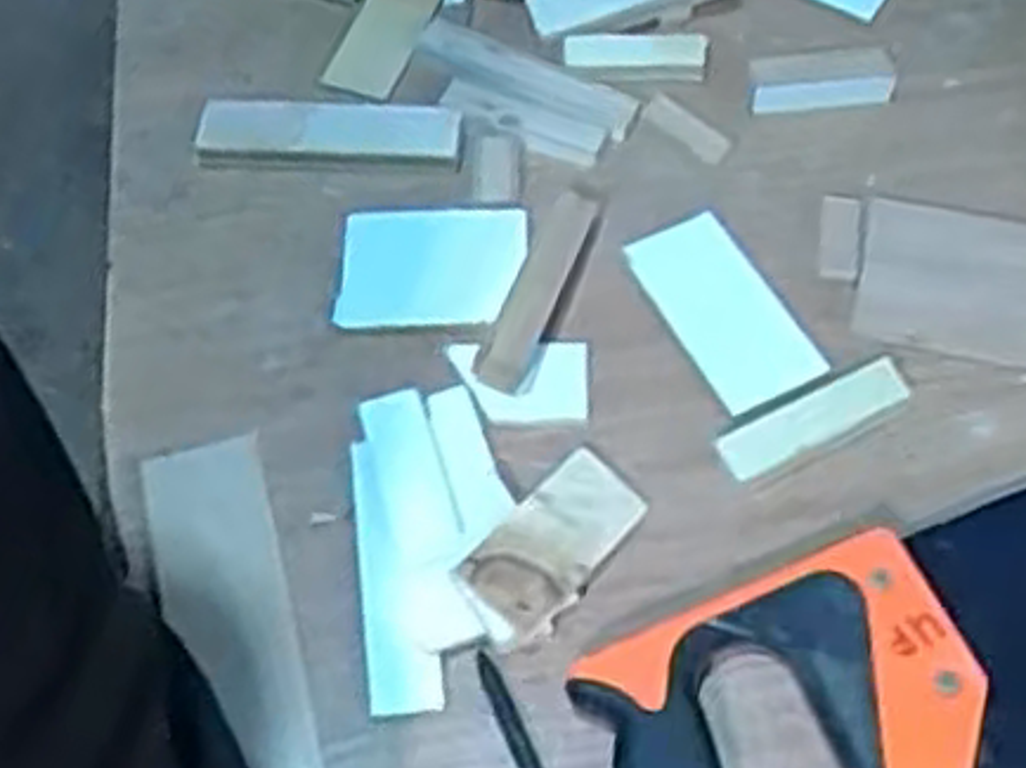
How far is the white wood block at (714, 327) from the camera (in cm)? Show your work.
Endpoints: (664, 228), (783, 399)
Real size: about 8.2 cm
Size in pixels = sqrt((783 - 664)^2 + (399 - 228)^2) = 208 px
Focal length: about 1470 px
Distance from the camera = focal length * real size / size in pixels = 1470 * 8.2 / 208 = 58.0 cm
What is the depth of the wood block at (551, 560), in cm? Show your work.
Endpoints: (482, 625), (626, 482)
Real size: about 7.0 cm
Size in pixels = sqrt((626 - 482)^2 + (625 - 482)^2) = 203 px
Distance from the camera = focal length * real size / size in pixels = 1470 * 7.0 / 203 = 50.7 cm
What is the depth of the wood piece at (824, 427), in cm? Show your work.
Endpoints: (723, 465), (903, 376)
Real size: about 7.4 cm
Size in pixels = sqrt((903 - 723)^2 + (465 - 376)^2) = 201 px
Distance from the camera = focal length * real size / size in pixels = 1470 * 7.4 / 201 = 54.1 cm
